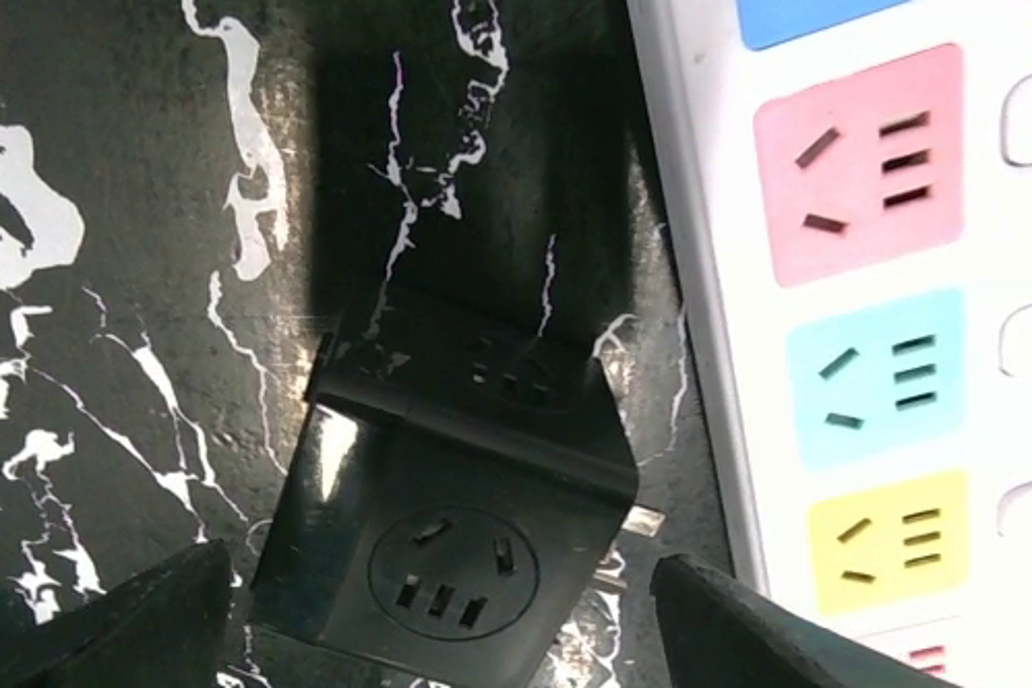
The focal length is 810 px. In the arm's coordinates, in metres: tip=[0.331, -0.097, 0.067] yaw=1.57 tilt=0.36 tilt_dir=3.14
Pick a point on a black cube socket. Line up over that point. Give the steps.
Black cube socket: pixel (462, 488)
Going straight down, the gripper lands at: (447, 558)
Error right in the picture ≈ 0.003 m
Error up in the picture ≈ 0.018 m
Picture right, in the arm's axes = (cos(yaw), sin(yaw)) = (cos(1.57), sin(1.57)) = (0.001, 1.000)
Picture up, in the arm's axes = (-sin(yaw), cos(yaw)) = (-1.000, 0.001)
Move = error right × picture right + error up × picture up = 0.003 × (0.001, 1.000) + 0.018 × (-1.000, 0.001) = (-0.018, 0.003) m
Target = tip + move = (0.331, -0.097) + (-0.018, 0.003) = (0.313, -0.094) m
Length of the move = √((-0.018)² + 0.003²) = 0.018 m
Lined up before moving (within 0.02 m)? 0.018 < 0.02, so yes
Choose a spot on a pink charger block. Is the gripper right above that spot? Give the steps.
Pink charger block: pixel (861, 176)
Going straight down, the gripper lands at: (447, 558)
Error right in the picture ≈ 0.072 m
Error up in the picture ≈ 0.065 m
Picture right, in the arm's axes = (cos(yaw), sin(yaw)) = (cos(1.57), sin(1.57)) = (0.001, 1.000)
Picture up, in the arm's axes = (-sin(yaw), cos(yaw)) = (-1.000, 0.001)
Move = error right × picture right + error up × picture up = 0.072 × (0.001, 1.000) + 0.065 × (-1.000, 0.001) = (-0.065, 0.072) m
Target = tip + move = (0.331, -0.097) + (-0.065, 0.072) = (0.266, -0.025) m
Length of the move = √((-0.065)² + 0.072²) = 0.097 m
Lined up (within 0.02 m)? 0.097 ≥ 0.02, so no
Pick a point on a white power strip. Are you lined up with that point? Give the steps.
White power strip: pixel (890, 147)
Going straight down, the gripper lands at: (447, 558)
Error right in the picture ≈ 0.075 m
Error up in the picture ≈ 0.070 m
Picture right, in the arm's axes = (cos(yaw), sin(yaw)) = (cos(1.57), sin(1.57)) = (0.001, 1.000)
Picture up, in the arm's axes = (-sin(yaw), cos(yaw)) = (-1.000, 0.001)
Move = error right × picture right + error up × picture up = 0.075 × (0.001, 1.000) + 0.070 × (-1.000, 0.001) = (-0.070, 0.075) m
Target = tip + move = (0.331, -0.097) + (-0.070, 0.075) = (0.261, -0.022) m
Length of the move = √((-0.070)² + 0.075²) = 0.103 m
Lined up (within 0.02 m)? 0.103 ≥ 0.02, so no
